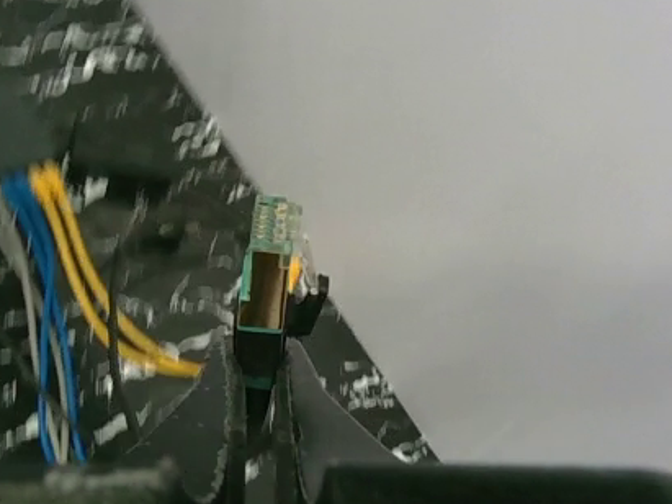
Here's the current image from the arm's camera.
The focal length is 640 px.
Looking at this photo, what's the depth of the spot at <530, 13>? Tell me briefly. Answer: Roughly 18.5 inches from the viewpoint.
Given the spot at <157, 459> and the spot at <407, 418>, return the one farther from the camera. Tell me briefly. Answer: I think the spot at <407, 418>.
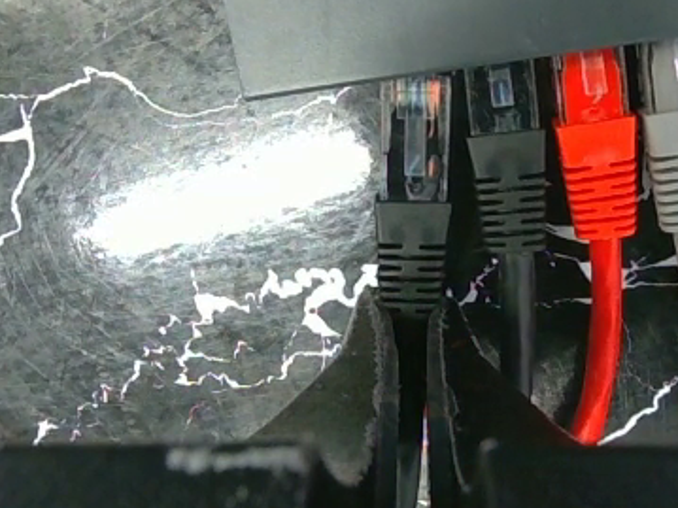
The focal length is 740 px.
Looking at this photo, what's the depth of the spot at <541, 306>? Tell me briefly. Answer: Roughly 5.8 inches from the viewpoint.
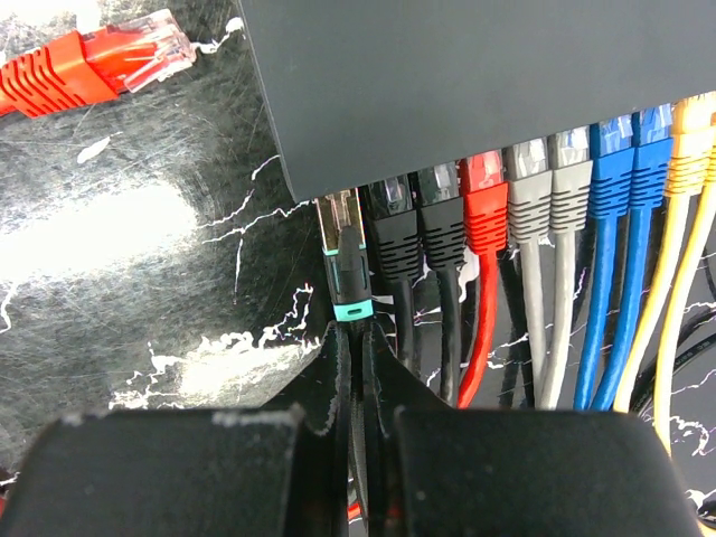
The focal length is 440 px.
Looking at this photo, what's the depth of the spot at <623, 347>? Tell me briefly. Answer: Roughly 6.5 inches from the viewpoint.
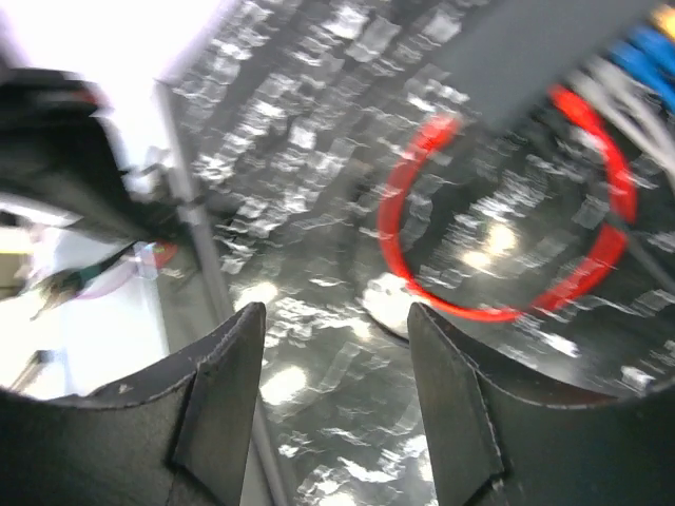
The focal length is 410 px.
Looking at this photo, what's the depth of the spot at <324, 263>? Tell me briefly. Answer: Roughly 17.2 inches from the viewpoint.
